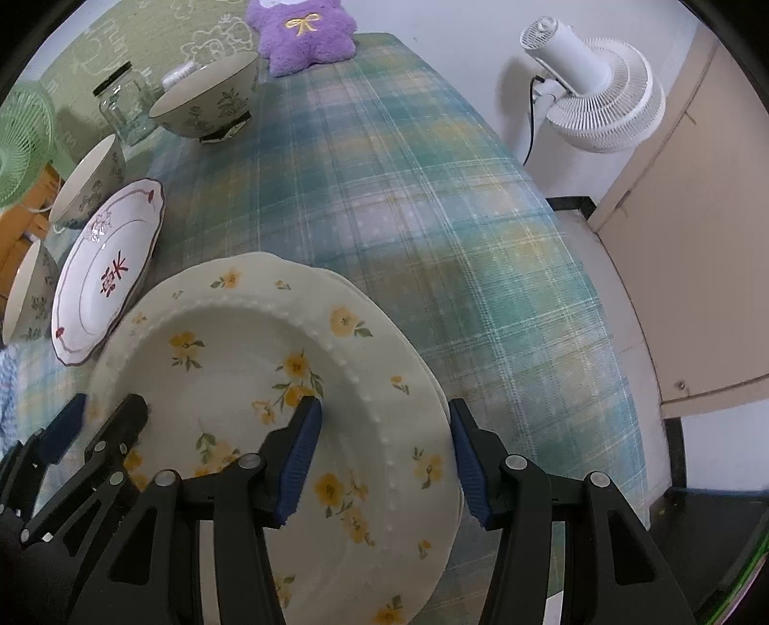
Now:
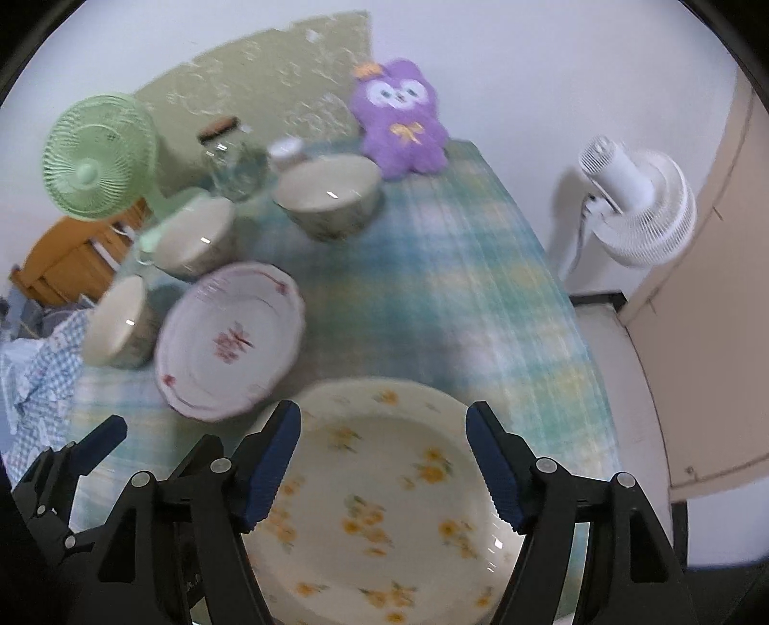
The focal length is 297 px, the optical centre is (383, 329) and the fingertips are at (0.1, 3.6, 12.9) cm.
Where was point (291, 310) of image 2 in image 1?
[155, 215]
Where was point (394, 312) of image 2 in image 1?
[274, 190]
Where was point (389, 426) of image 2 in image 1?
[231, 321]
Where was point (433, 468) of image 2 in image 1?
[297, 387]
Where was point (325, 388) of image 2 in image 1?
[164, 282]
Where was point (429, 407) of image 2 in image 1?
[281, 287]
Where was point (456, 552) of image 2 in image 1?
[345, 531]
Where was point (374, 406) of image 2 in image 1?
[209, 294]
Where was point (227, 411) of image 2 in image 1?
[93, 345]
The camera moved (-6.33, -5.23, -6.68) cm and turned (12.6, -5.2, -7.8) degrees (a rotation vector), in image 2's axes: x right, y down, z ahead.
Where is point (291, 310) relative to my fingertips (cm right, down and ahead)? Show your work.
In image 1: (155, 215)
Lens distortion: too large to triangulate
Depth by eye ≈ 26.3 cm
Right of the camera ≈ -8.4 cm
Down from the camera ≈ -1.8 cm
From the fingertips = (right, down, depth) - fingertips = (-8.4, -1.8, 26.3) - (0.1, 3.6, 12.9) = (-8.5, -5.4, 13.4) cm
Between the fingers? no
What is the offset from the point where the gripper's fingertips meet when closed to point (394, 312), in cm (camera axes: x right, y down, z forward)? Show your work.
In image 1: (274, 190)
Lens distortion: too large to triangulate
Depth by eye ≈ 28.5 cm
Right of the camera = (x - centre x) * depth / focal length = (394 - 383) * 28.5 / 297 = 1.1 cm
Down from the camera = (y - centre y) * depth / focal length = (312 - 329) * 28.5 / 297 = -1.6 cm
From the fingertips = (right, down, depth) - fingertips = (1.1, -1.6, 28.5) - (0.1, 3.6, 12.9) = (1.0, -5.2, 15.6) cm
Between the fingers? no
